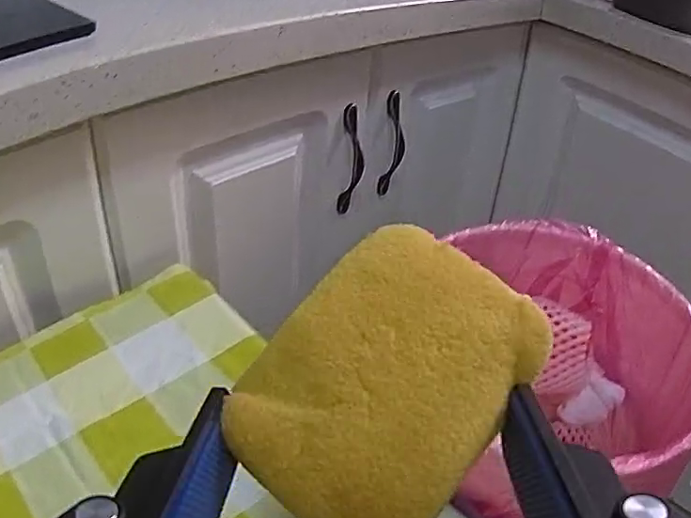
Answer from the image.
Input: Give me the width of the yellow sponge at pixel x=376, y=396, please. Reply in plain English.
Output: Something like 5 centimeters.
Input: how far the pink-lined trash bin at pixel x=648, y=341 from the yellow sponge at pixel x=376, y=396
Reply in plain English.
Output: Looks like 39 centimeters.
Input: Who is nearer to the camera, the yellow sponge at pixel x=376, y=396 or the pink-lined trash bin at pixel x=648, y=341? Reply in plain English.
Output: The yellow sponge is in front.
